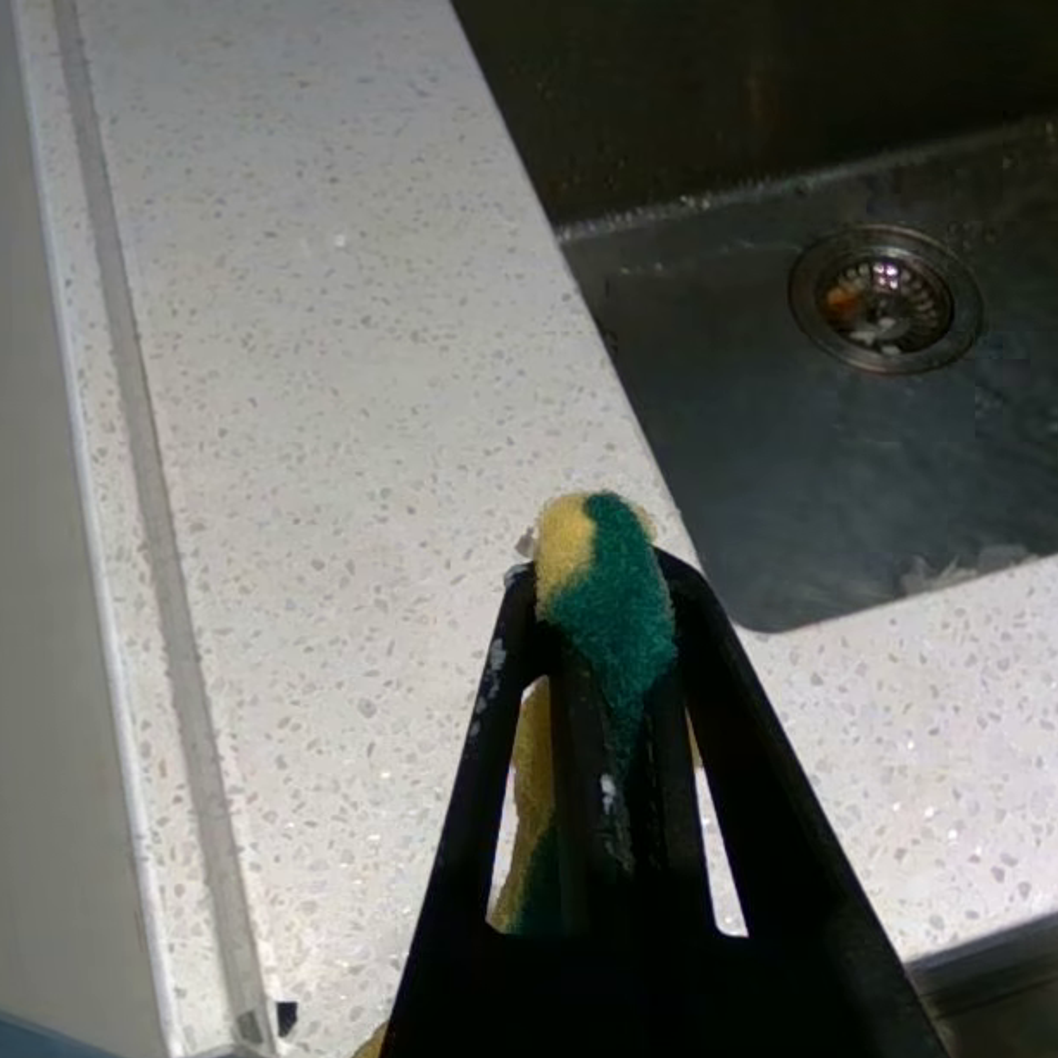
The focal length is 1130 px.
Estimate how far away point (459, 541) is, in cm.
35.5
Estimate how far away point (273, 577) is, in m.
0.351
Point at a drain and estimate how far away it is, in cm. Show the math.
Position in the image: (886, 299)
Opposite edges: (791, 300), (979, 300)
Apparent span = 979 − 791 = 188 px
Real span ≈ 11.9 cm
Depth = focal length × real span / apparent span = 1130 × 11.9 / 188 = 71.5 cm
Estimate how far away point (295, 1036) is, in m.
0.287
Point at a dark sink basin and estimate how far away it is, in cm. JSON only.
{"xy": [855, 178], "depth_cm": 73.2}
